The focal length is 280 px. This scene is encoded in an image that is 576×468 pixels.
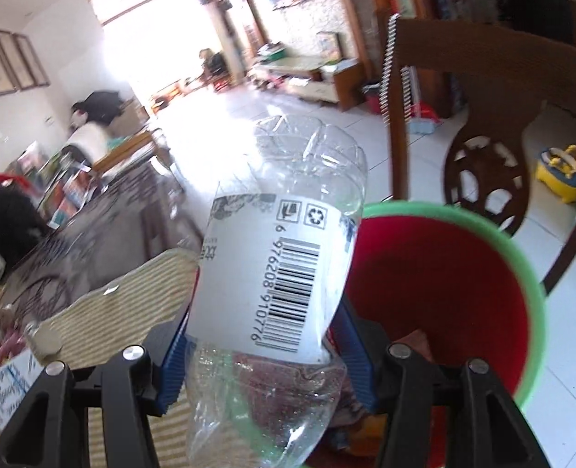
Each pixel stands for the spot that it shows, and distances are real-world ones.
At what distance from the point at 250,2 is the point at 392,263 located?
4.151m

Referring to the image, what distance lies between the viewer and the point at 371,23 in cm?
172.7

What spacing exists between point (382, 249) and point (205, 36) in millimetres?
5232

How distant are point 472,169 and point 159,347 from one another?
45.6 centimetres

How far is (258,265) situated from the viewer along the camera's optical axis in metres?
0.086

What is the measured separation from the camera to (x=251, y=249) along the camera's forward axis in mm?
88

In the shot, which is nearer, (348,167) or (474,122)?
(348,167)

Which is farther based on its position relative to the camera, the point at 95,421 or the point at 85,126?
the point at 85,126

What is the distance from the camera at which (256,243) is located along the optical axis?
0.088m

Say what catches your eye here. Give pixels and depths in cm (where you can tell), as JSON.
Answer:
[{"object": "clear plastic bottle", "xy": [278, 286]}, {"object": "red bin", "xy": [453, 305], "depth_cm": 24.0}]

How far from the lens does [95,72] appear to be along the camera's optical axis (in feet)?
8.172

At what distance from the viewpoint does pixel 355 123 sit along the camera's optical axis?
2101mm

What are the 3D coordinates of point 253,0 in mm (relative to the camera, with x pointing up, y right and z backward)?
(3111, -387, -2799)

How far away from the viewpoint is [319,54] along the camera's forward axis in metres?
2.626

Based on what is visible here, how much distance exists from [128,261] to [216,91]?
4881mm

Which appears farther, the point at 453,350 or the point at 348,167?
the point at 453,350

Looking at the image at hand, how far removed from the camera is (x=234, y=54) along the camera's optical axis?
13.373 feet

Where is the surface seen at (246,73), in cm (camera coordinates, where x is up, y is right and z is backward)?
(277.2, -68.4, -428.9)
